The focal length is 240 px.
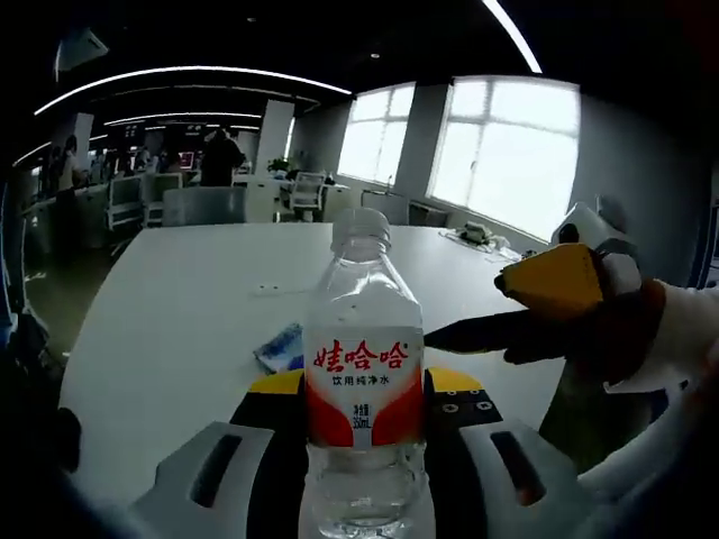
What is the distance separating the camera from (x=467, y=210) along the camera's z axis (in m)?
2.494

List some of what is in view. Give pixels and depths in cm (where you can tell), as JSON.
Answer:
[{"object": "person", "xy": [219, 157], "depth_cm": 206.5}, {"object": "packet", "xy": [281, 346], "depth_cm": 35.2}, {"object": "clear water bottle", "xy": [364, 337]}]

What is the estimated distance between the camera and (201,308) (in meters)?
0.400

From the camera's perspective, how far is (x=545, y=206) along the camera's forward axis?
179.6 centimetres

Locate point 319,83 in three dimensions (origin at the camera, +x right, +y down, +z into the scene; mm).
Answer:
(-854, -3343, 3320)

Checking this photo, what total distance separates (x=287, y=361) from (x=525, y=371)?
486mm

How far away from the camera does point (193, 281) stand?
47.6cm

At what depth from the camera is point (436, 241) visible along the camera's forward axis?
131.7cm

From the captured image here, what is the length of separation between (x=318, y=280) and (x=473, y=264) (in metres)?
0.777

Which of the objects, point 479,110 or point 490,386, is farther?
point 479,110

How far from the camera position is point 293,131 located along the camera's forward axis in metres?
5.508

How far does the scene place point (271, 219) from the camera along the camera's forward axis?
3088 millimetres

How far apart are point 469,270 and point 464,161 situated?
2.111 m

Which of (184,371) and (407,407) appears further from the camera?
(184,371)

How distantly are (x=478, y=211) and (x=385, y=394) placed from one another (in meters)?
2.766

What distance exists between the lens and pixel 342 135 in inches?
169.79

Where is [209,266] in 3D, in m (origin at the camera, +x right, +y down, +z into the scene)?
(-0.438, -0.001, 0.559)

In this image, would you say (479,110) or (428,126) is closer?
(479,110)
